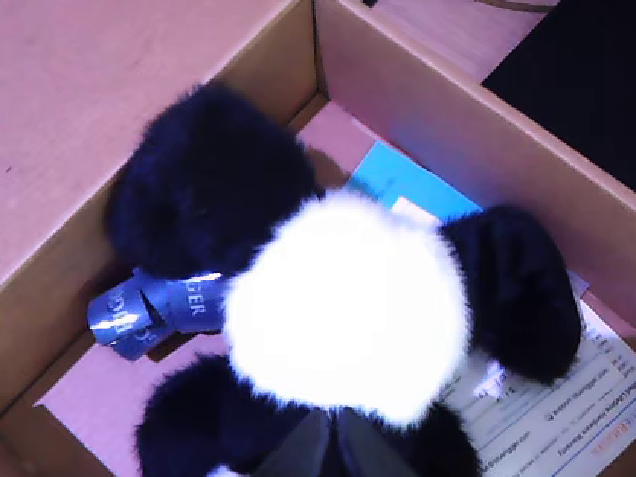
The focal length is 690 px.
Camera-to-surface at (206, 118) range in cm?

Roughly 22.6 centimetres

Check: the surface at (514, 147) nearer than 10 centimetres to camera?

No

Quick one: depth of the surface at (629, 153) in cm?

Roughly 29.3 centimetres

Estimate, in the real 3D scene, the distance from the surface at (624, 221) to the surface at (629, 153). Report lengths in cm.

Roughly 7.9 centimetres

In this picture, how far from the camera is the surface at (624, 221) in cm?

Roughly 22.6 centimetres

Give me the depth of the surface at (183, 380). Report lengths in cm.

Roughly 23.8 centimetres

